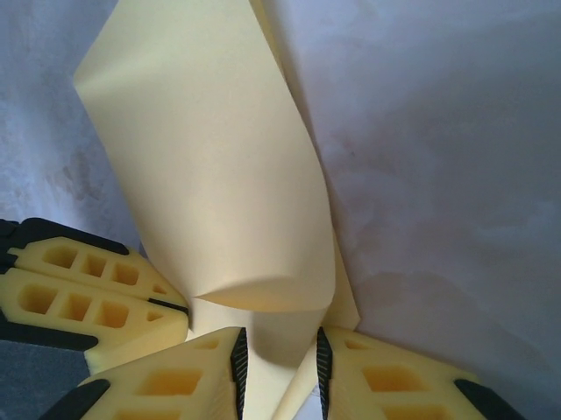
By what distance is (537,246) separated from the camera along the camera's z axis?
0.189 feet

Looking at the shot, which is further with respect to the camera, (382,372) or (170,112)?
(170,112)

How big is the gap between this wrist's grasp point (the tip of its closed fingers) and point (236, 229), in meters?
0.036

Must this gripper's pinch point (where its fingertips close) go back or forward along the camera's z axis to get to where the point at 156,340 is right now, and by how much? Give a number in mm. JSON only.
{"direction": "forward", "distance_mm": 31}

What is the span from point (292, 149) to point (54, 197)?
7.98 inches

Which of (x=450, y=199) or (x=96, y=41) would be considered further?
(x=96, y=41)

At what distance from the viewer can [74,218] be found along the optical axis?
20.6 cm

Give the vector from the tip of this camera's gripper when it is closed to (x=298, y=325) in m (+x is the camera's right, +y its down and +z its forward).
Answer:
(0.004, -0.003, 0.005)

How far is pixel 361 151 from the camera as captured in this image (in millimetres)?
75

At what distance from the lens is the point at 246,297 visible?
0.111 meters

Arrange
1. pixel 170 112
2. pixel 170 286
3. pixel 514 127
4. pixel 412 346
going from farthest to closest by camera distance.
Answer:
pixel 170 286 > pixel 170 112 > pixel 412 346 > pixel 514 127

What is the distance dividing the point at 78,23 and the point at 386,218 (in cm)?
15.3

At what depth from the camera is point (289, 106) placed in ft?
0.275

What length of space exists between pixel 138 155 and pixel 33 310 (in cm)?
6.4

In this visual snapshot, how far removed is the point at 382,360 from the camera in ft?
0.231

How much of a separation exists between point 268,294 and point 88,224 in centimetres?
13.9

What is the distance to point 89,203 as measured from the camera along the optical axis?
0.604ft

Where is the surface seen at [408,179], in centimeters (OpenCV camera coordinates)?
(2.6, -0.7, 6.9)

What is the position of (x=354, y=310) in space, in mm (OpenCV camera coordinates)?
(18, 24, 85)

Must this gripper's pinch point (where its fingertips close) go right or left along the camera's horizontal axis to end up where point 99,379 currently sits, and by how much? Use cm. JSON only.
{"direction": "left", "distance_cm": 3.5}

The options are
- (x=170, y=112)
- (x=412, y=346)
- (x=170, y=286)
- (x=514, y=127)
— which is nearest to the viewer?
(x=514, y=127)

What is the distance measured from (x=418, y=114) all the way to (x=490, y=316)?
0.135ft

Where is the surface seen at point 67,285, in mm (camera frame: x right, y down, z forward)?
(-73, 25, 118)

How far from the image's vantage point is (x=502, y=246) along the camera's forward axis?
0.201 ft

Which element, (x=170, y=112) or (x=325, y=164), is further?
(x=170, y=112)

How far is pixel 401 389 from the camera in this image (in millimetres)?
70

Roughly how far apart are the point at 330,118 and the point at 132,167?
0.093m
